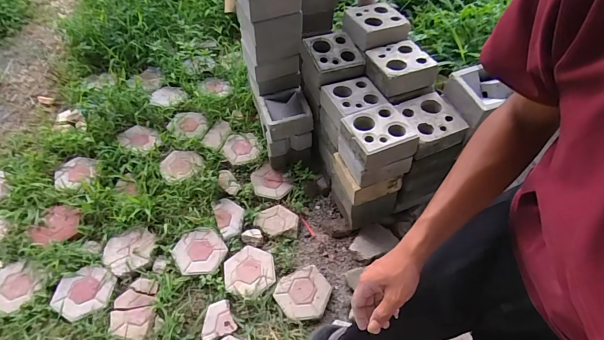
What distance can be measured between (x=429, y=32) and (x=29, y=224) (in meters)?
2.356

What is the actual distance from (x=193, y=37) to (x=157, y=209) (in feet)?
3.677

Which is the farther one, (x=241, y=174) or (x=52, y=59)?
(x=52, y=59)

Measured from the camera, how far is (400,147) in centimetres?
115.8

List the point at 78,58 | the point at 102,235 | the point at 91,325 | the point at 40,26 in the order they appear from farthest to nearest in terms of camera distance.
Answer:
the point at 40,26, the point at 78,58, the point at 102,235, the point at 91,325

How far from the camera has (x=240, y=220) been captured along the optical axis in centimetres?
150.0

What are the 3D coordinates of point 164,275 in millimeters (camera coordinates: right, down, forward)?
(-543, 414, 1350)

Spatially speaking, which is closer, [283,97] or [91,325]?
[91,325]

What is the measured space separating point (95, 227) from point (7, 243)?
310mm

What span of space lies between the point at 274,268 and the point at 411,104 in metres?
0.836

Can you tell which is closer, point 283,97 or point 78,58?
point 283,97

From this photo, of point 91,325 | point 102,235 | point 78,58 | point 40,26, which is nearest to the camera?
point 91,325

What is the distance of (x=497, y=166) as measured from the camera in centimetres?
45.7

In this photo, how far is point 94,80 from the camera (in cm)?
174.5

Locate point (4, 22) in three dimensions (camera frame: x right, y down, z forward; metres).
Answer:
(-1.788, -0.885, 2.057)

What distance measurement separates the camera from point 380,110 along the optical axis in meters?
1.250

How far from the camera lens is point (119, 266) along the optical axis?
1.349m

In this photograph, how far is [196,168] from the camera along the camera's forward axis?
1598 millimetres

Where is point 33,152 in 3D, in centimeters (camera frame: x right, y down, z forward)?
(-123.3, -8.0, 157.5)

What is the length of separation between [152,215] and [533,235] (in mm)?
1362

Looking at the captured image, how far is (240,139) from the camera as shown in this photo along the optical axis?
68.30 inches

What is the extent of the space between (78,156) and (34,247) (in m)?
0.481

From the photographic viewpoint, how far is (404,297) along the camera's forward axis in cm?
47.5
